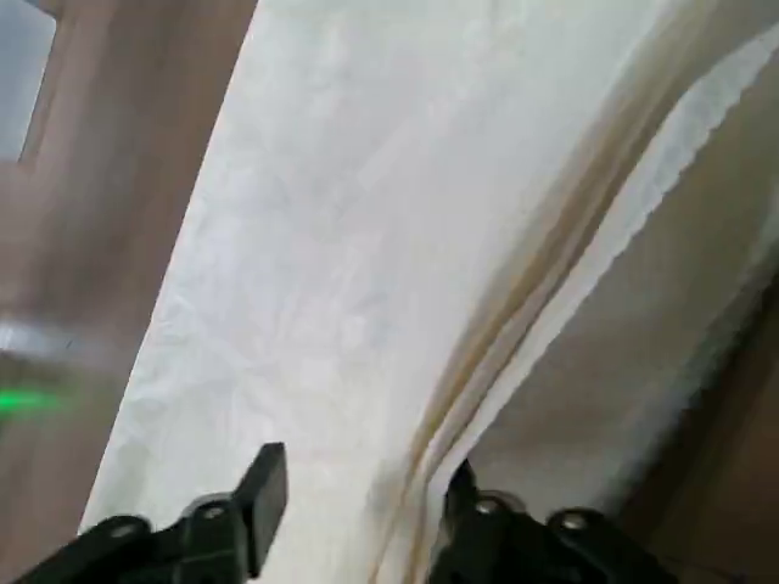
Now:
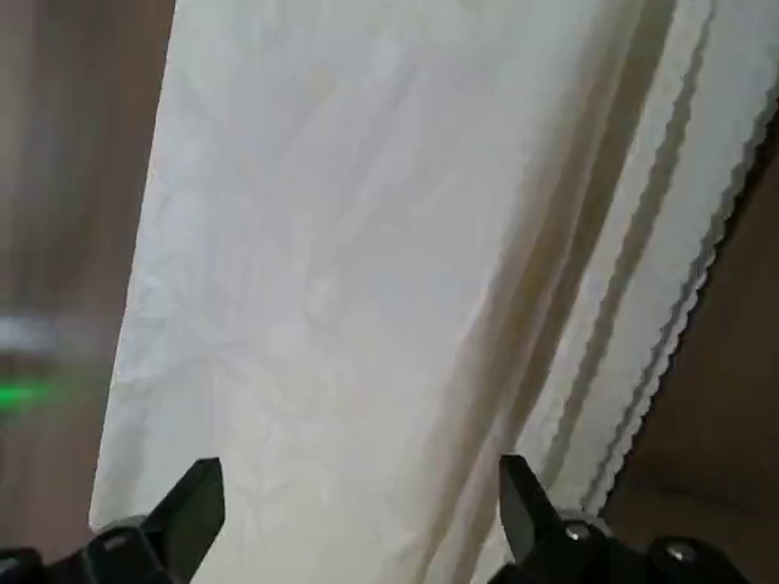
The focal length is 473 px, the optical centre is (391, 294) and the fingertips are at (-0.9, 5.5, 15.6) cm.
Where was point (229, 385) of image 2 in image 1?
[248, 409]
